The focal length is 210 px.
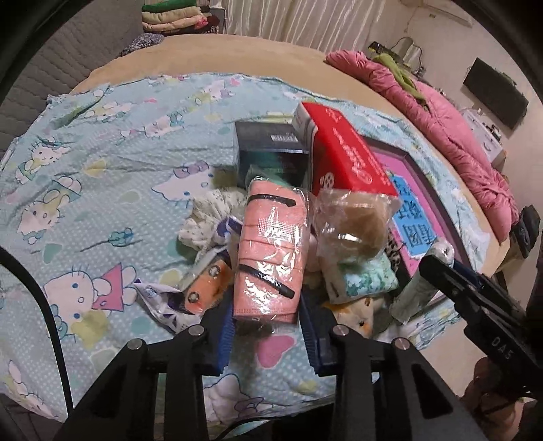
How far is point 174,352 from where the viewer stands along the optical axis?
6.0 centimetres

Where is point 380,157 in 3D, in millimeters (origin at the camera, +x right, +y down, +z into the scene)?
(227, -164, 360)

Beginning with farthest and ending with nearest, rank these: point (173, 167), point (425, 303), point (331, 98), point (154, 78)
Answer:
point (331, 98) → point (154, 78) → point (173, 167) → point (425, 303)

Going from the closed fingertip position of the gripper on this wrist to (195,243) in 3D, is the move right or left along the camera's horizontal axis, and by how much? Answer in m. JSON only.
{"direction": "left", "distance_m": 0.063}

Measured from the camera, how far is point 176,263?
17.7cm

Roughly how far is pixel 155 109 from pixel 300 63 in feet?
2.484

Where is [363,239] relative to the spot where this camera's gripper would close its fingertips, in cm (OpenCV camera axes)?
(6.4, -3.3, 0.2)

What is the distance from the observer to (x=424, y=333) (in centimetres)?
20.1

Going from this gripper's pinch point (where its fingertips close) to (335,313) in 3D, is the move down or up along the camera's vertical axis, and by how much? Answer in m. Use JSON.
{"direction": "down", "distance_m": 0.028}

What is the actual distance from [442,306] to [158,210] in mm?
403

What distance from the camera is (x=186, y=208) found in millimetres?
209

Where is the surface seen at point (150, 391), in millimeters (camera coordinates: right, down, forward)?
(-42, 54, 49)

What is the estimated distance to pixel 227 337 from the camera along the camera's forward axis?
3.22 inches

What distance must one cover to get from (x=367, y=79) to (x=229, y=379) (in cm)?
123.6

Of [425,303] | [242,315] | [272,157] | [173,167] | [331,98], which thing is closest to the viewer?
[242,315]

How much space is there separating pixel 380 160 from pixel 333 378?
37.9 cm

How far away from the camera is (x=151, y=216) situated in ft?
0.632

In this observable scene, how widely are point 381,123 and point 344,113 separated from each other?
0.499 feet

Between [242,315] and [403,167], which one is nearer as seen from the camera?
[242,315]

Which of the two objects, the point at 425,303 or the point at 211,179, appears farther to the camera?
the point at 211,179

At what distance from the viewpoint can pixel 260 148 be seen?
19.3 cm

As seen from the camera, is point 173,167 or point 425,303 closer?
point 425,303

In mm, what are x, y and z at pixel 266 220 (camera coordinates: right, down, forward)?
(-2, -10, 124)

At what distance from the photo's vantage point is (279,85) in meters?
0.447

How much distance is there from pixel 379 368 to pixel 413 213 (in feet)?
1.074

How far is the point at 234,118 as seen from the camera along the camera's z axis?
32.7 centimetres

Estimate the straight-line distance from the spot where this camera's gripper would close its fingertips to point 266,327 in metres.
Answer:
0.055
